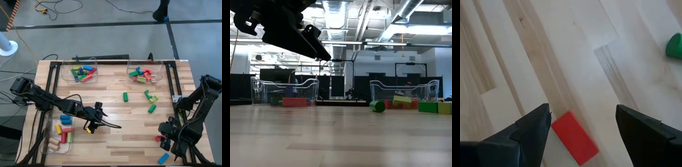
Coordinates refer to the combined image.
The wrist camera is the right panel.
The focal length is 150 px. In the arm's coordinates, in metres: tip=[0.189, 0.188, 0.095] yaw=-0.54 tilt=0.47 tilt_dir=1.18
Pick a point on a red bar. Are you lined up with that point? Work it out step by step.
Red bar: pixel (574, 137)
Where the gripper would land: (582, 105)
Offset right in the picture ≈ -0.010 m
Offset up in the picture ≈ -0.038 m
Picture right, in the arm's axes = (cos(yaw), sin(yaw)) = (cos(-0.54), sin(-0.54)) = (0.858, -0.514)
Picture up, in the arm's axes = (-sin(yaw), cos(yaw)) = (0.514, 0.858)
Move = offset right · picture right + offset up · picture up = -0.010 · (0.858, -0.514) + (-0.038) · (0.514, 0.858) = (-0.028, -0.027) m
Goal = tip + move = (0.189, 0.188) + (-0.028, -0.027) = (0.161, 0.161) m
Length of the move = √((-0.028)² + (-0.027)²) = 0.039 m
Lined up (within 0.02 m)? 0.039 ≥ 0.02, so no
